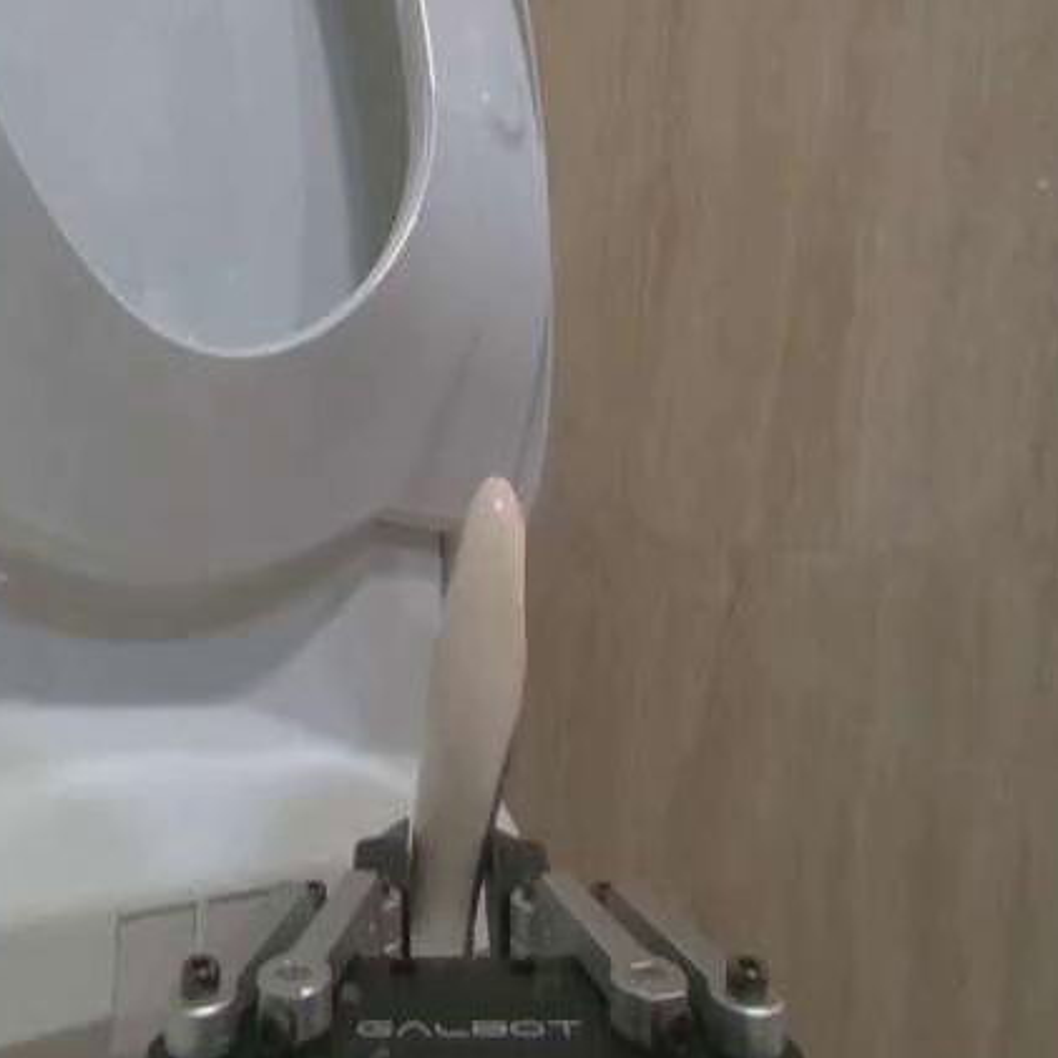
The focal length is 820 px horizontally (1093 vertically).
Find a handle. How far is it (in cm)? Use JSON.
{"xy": [476, 677], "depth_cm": 19.5}
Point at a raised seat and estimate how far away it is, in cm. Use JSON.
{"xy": [109, 476], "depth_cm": 28.4}
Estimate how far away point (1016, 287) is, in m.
0.540
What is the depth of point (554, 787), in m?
0.787
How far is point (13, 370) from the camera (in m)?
0.255
